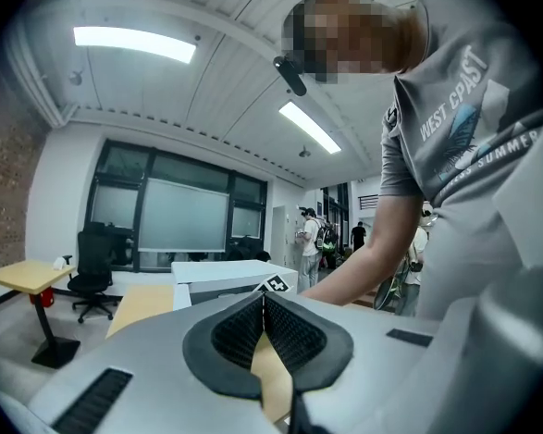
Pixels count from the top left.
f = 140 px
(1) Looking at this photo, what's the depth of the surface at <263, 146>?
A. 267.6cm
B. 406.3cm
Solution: A
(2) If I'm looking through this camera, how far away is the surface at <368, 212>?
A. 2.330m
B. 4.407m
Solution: B
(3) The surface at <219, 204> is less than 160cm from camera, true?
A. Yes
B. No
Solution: B
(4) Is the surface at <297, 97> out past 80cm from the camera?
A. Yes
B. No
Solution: A
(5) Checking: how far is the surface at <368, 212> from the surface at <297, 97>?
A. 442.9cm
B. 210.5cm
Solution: A
